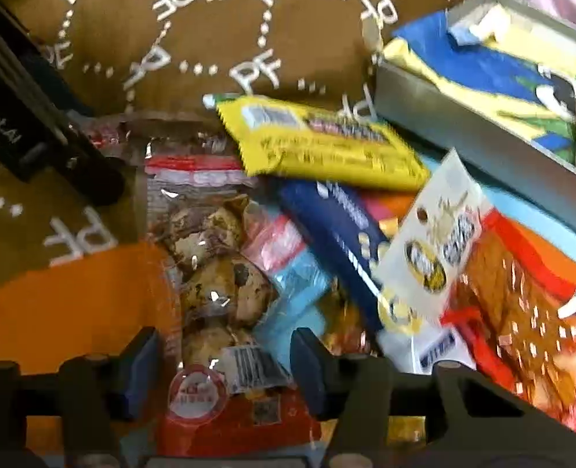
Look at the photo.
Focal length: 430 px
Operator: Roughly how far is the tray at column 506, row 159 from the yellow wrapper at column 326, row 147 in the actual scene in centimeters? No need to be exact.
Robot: 10 cm
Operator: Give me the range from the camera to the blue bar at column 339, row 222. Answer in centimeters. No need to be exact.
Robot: 18 cm
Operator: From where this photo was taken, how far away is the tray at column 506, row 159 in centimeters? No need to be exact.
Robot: 21 cm
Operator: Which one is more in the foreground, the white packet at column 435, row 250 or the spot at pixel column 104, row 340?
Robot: the spot at pixel column 104, row 340
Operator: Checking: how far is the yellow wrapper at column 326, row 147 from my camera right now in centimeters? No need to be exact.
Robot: 19 cm
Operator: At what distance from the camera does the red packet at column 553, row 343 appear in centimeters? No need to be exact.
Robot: 17 cm
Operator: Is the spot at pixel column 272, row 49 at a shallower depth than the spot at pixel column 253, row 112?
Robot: nope
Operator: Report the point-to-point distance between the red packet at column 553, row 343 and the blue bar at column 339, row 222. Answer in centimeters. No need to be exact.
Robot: 12 cm
